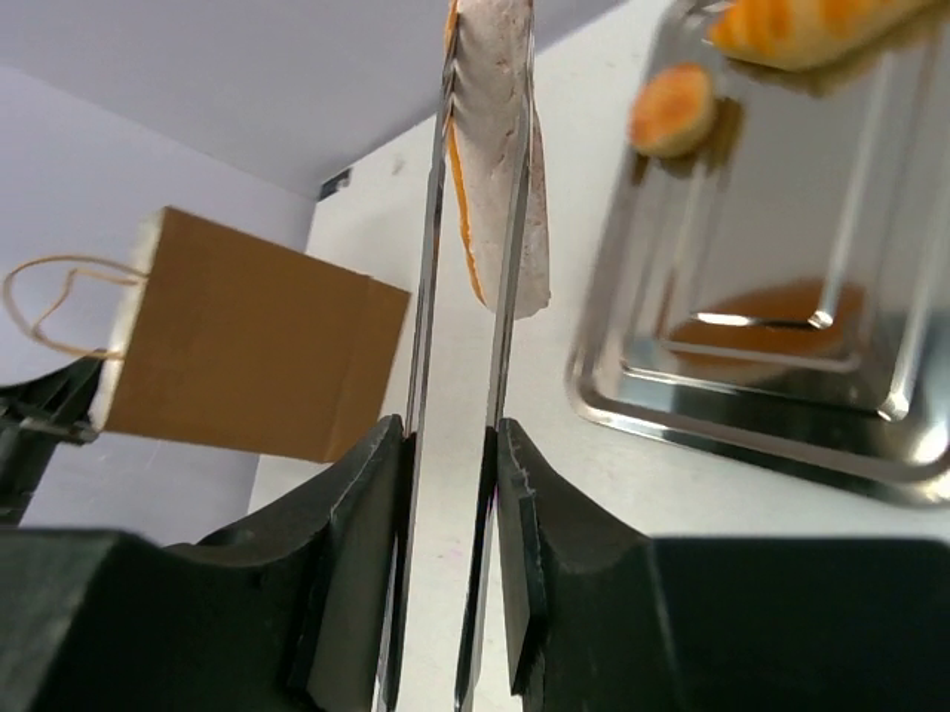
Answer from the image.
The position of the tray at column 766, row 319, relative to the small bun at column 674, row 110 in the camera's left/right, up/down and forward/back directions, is 4 centimetres to the right, 15 centimetres down and 5 centimetres back.
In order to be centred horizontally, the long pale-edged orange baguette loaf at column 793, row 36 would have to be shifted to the left.
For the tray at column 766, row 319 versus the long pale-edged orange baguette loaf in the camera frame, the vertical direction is down.
